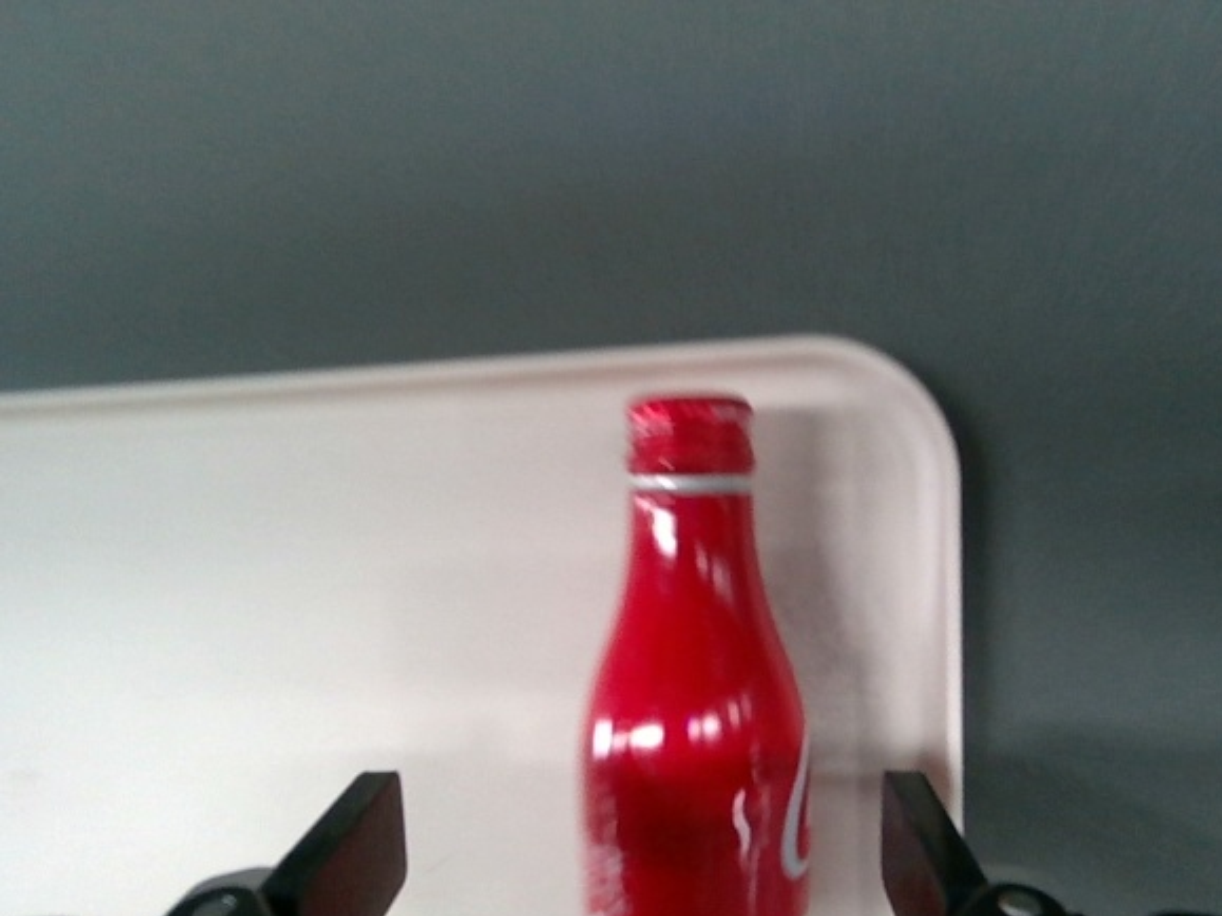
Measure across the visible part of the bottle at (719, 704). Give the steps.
Real size ≈ 4.8 cm
Edges: (589, 704), (800, 704)
Apparent size = 800 - 589 = 211 px
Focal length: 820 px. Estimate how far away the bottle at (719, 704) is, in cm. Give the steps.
Distance = focal length · real size / apparent size = 820 · 4.8 / 211 = 18.7 cm
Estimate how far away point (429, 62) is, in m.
0.230
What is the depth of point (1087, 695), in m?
0.192
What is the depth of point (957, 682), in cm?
19.6
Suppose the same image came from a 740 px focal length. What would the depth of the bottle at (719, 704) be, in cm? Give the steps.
Distance = focal length · real size / apparent size = 740 · 4.8 / 211 = 16.8 cm
